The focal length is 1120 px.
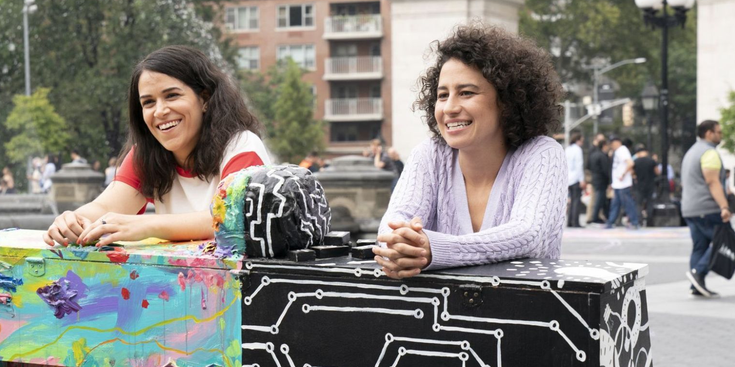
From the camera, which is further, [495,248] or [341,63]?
[341,63]

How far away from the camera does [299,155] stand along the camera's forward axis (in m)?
64.2

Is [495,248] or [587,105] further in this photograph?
[587,105]

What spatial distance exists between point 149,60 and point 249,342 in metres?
1.16

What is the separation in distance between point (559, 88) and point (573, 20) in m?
62.8

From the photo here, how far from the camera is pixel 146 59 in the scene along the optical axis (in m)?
3.54

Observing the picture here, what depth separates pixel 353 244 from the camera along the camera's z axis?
308cm

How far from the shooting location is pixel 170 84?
3506mm

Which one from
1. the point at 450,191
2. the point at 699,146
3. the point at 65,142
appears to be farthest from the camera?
the point at 65,142

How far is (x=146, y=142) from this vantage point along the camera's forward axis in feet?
11.8

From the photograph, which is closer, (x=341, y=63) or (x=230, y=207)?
(x=230, y=207)

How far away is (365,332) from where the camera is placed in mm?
2603

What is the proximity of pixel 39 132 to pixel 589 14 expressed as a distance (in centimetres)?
3610

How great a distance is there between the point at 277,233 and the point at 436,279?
1.46 feet

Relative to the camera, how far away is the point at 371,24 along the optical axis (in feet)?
226

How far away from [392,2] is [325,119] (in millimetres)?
37762

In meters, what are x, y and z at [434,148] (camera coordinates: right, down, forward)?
(0.20, -0.11, 3.33)

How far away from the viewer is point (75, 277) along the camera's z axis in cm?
298

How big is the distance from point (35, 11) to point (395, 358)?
41037mm

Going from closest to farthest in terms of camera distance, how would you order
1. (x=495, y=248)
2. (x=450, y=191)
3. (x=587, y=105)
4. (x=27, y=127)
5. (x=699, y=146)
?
1. (x=495, y=248)
2. (x=450, y=191)
3. (x=699, y=146)
4. (x=27, y=127)
5. (x=587, y=105)

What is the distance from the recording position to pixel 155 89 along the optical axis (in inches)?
138

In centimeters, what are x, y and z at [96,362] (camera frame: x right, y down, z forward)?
(-71, 47, 296)

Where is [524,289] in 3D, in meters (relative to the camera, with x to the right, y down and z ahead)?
(0.34, 0.23, 2.39)
